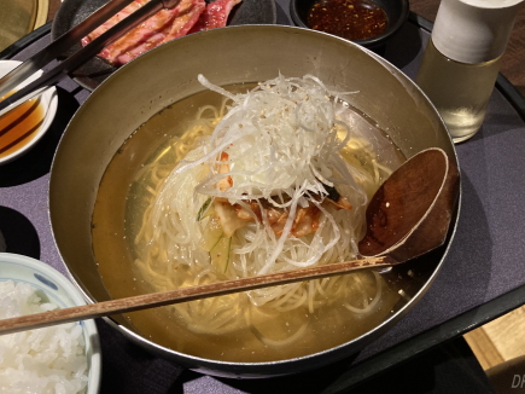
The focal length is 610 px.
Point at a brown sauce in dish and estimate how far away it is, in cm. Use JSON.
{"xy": [348, 17], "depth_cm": 42.6}
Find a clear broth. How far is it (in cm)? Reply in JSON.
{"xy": [266, 322], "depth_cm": 30.5}
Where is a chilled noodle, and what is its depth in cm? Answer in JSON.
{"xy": [260, 206], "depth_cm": 31.3}
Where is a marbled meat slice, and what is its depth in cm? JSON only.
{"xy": [168, 30], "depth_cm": 42.9}
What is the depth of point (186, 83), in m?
0.36
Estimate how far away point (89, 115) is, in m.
0.32
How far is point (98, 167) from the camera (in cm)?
33.1
